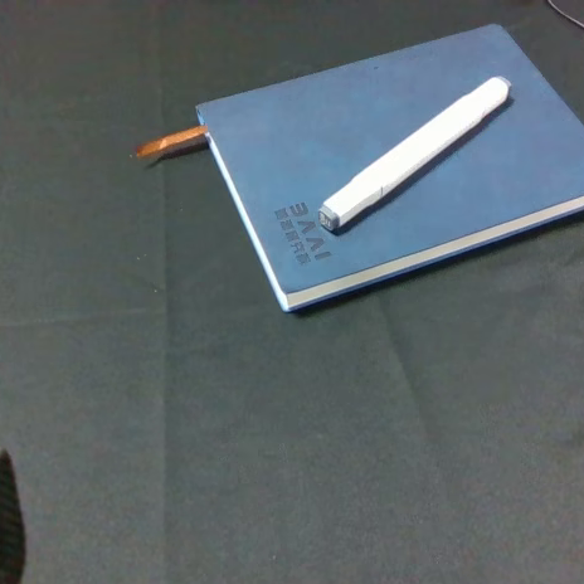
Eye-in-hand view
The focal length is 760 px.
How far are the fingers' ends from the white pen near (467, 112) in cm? 35.8
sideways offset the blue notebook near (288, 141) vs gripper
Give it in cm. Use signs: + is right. -1.1
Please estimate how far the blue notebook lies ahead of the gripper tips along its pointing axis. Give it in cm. 34.5
